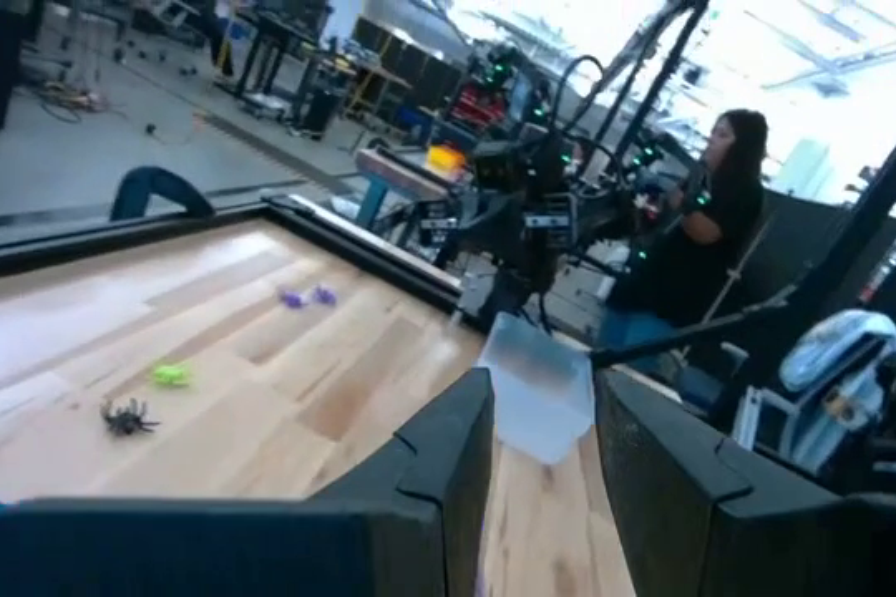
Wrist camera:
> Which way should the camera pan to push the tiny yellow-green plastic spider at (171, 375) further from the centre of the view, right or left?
right
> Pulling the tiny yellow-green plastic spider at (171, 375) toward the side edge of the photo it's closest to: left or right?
left
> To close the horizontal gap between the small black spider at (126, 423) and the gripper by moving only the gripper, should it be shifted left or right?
left
